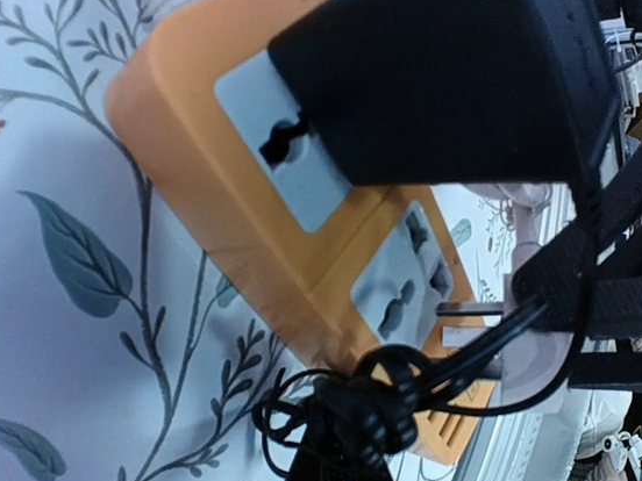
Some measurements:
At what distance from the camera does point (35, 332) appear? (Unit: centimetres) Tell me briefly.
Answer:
Roughly 6.7 cm.
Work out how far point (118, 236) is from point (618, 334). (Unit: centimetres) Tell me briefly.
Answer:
Close to 10.9 cm.
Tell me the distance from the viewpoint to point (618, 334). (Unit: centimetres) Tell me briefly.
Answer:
6.5 cm from the camera.
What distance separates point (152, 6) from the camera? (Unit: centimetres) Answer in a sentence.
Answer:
The depth is 7.9 cm.
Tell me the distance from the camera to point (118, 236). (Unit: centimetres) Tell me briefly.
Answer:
Around 7.9 cm.
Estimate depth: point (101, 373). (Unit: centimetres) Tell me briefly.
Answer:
7.7 cm, roughly.
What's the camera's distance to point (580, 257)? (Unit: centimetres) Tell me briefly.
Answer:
7.3 cm from the camera.
